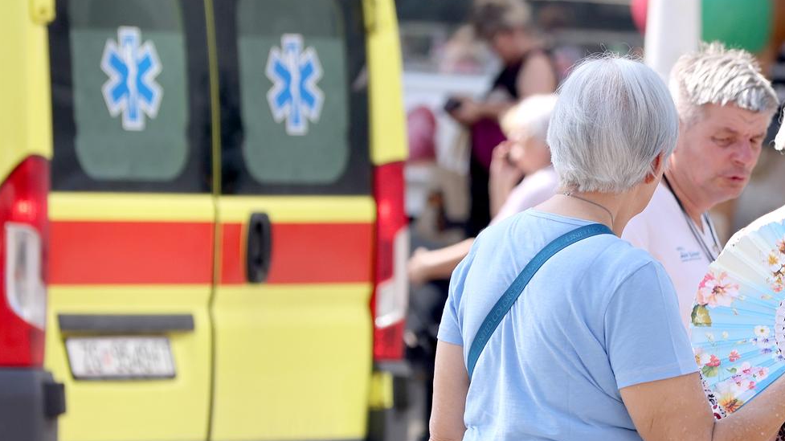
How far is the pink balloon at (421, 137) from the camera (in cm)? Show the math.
Edge pixels: (422, 105), (423, 163)
Actual size ≈ 34.5 cm
Size in pixels = √((423 − 422)² + (163 − 105)²) = 58 px
Focal length ≈ 4140 px
Depth = focal length × actual size / size in pixels = 4140 × 34.5 / 58 = 2462.6 cm
